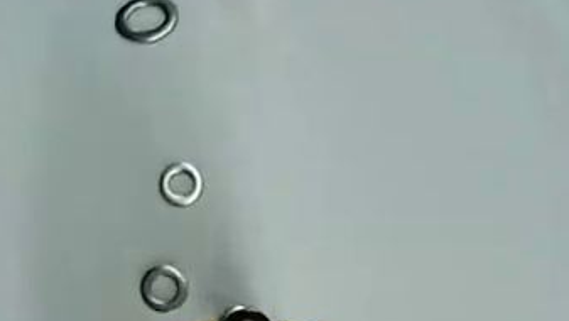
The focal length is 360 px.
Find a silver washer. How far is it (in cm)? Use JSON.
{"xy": [162, 271], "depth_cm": 14.0}
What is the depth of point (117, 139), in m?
0.159
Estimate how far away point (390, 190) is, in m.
0.164
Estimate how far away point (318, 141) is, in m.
0.168
